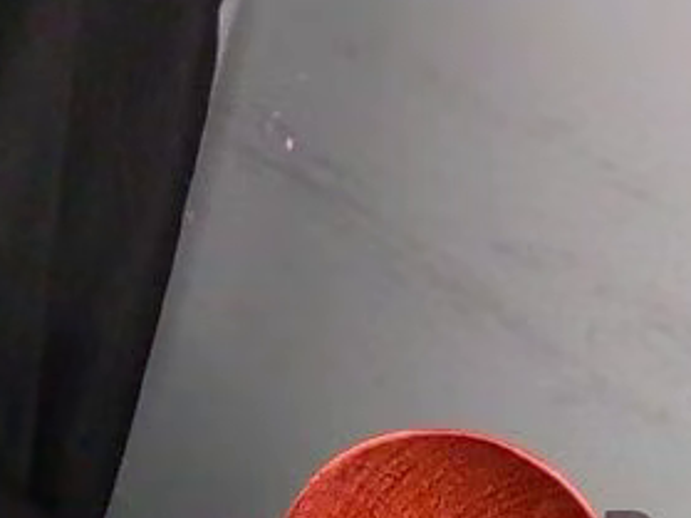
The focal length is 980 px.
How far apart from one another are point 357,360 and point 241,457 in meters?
0.177

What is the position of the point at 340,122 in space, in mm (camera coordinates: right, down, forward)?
(-4, -113, 803)

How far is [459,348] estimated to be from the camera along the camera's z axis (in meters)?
0.763

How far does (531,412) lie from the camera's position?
28.86 inches

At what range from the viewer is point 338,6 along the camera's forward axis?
2.584 ft

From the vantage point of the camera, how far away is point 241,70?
0.861m

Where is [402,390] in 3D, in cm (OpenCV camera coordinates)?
(4.7, 10.6, 80.2)

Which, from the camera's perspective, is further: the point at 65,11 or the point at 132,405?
the point at 132,405

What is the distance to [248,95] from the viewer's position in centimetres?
86.1

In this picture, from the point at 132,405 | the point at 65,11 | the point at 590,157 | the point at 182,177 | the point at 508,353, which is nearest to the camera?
the point at 590,157

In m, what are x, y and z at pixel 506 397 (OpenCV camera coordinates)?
(0.122, 0.104, 0.743)

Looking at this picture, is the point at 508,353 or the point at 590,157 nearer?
the point at 590,157

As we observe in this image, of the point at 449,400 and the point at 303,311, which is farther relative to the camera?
the point at 303,311

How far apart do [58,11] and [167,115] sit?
0.409ft

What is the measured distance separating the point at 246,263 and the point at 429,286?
0.197 metres

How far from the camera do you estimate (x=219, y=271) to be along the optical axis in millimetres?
912

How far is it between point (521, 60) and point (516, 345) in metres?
0.211

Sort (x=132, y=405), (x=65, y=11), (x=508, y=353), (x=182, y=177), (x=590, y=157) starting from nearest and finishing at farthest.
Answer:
(x=590, y=157)
(x=508, y=353)
(x=65, y=11)
(x=182, y=177)
(x=132, y=405)

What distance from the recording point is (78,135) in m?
0.860

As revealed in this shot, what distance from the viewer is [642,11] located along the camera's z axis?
0.635m

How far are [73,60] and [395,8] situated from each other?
0.281m

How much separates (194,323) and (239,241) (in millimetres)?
104

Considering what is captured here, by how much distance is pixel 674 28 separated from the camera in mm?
623
